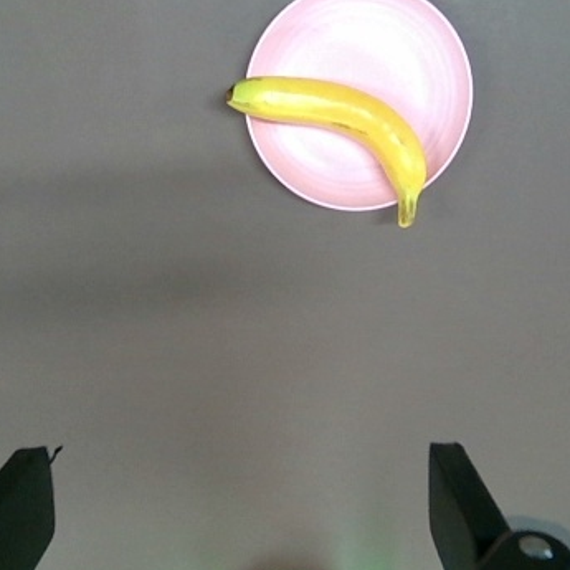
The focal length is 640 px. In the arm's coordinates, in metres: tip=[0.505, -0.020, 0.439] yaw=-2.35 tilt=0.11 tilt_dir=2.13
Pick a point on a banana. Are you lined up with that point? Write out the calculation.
Banana: pixel (281, 98)
Where the gripper would land: (279, 181)
Error right in the picture: about 0.003 m
Error up in the picture: about 0.078 m
Picture right, in the arm's axes = (cos(yaw), sin(yaw)) = (cos(-2.35), sin(-2.35)) = (-0.703, -0.711)
Picture up, in the arm's axes = (-sin(yaw), cos(yaw)) = (0.711, -0.703)
Move = error right * picture right + error up * picture up = 0.003 * (-0.703, -0.711) + 0.078 * (0.711, -0.703) = (0.053, -0.057) m
Target = tip + move = (0.505, -0.020) + (0.053, -0.057) = (0.558, -0.077) m
Length of the move = sqrt(0.053^2 + (-0.057)^2) = 0.078 m
Lined up (within 0.02 m)? 0.078 >= 0.02, so no
